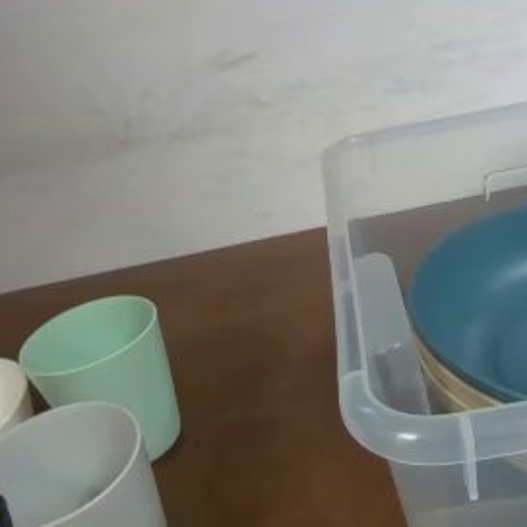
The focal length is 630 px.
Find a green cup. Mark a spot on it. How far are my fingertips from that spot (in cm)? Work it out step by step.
Where the fingertips would meet: at (320, 526), depth ≈ 9.5 cm
Green cup: at (66, 351), depth ≈ 37.0 cm
Ahead = object depth − fingertip depth = 37.0 − 9.5 = 27.5 cm
Right of the fingertips ≈ -15.2 cm
Down from the fingertips ≈ -0.5 cm
Straight-line distance = √(ahead² + right² + down²) = √(27.5² + (-15.2)² + (-0.5)²) = 31.4 cm
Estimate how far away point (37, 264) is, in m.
0.620
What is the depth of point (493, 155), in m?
0.382
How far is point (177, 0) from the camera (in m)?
0.522
